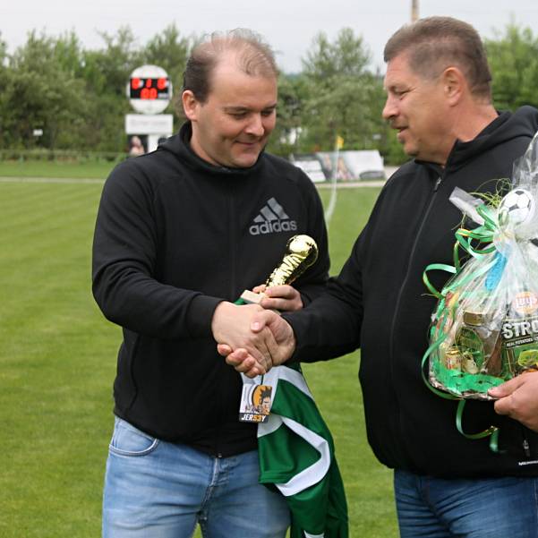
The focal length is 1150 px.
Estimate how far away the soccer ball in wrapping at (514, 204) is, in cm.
300.6
